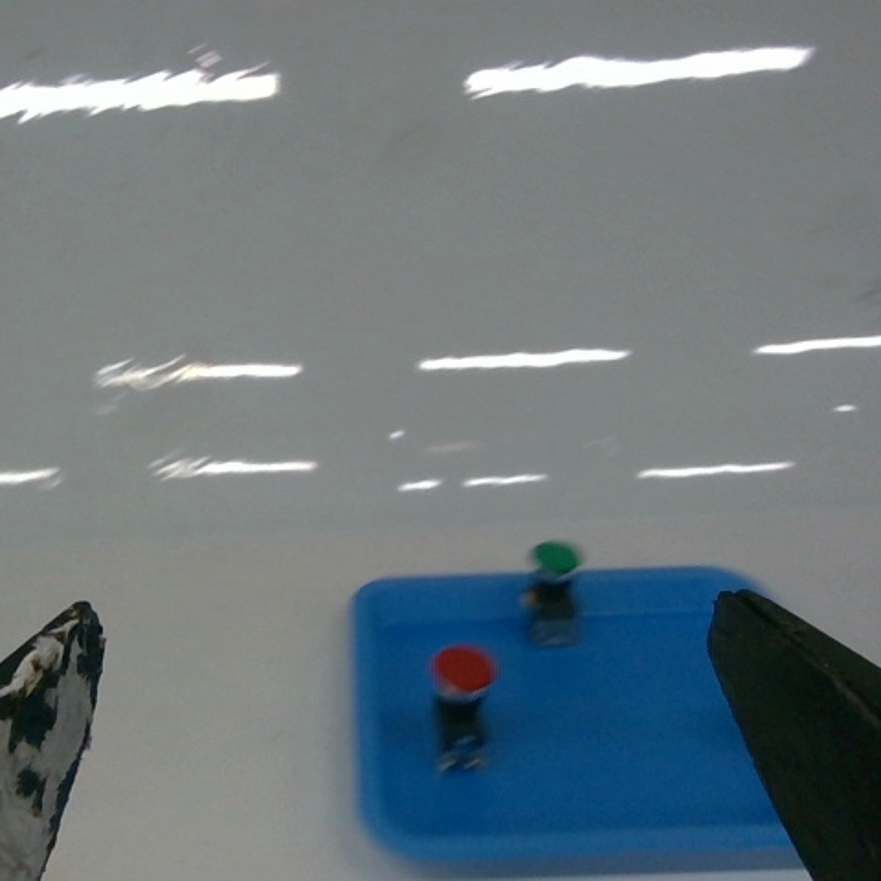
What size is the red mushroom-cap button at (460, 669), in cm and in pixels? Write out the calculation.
True span ≈ 3.6 cm
Edges: (432, 669), (494, 669)
Apparent span = 494 − 432 = 62 px
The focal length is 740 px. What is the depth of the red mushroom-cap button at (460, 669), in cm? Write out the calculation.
Distance = focal length × true span / apparent span = 740 × 3.6 / 62 = 43.0 cm
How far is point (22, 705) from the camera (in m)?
0.077
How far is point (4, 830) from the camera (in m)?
0.075
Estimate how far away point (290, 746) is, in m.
0.478
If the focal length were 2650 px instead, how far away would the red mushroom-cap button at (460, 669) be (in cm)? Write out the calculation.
Distance = focal length × true span / apparent span = 2650 × 3.6 / 62 = 153.9 cm
